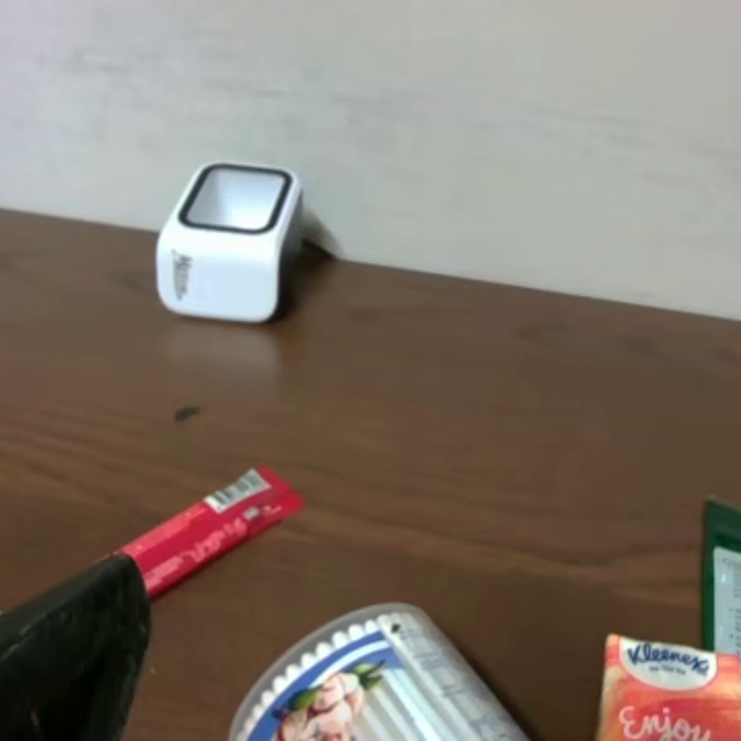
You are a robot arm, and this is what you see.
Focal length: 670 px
Prompt: What lateral offset separates the packet located at 674,690 from the gripper's fingertips?
A: left 71 mm
B: right 71 mm
Response: B

Prompt: In the wrist camera's image, what's the vertical gap between the packet located at 674,690 and the gripper's pointing direction?
A: up 133 mm
B: down 133 mm
Response: B

Prompt: how far do the fingers have to go forward to get to the barcode
A: 944 mm
B: 447 mm
C: 211 mm
D: 1995 mm
Response: C

Prompt: Is the barcode right of the gripper or left of it?
A: right
B: left
Response: B

Prompt: tcp to the packet located at 674,690 along the approach axis, how far
A: 54 mm
B: 97 mm
C: 174 mm
Response: B

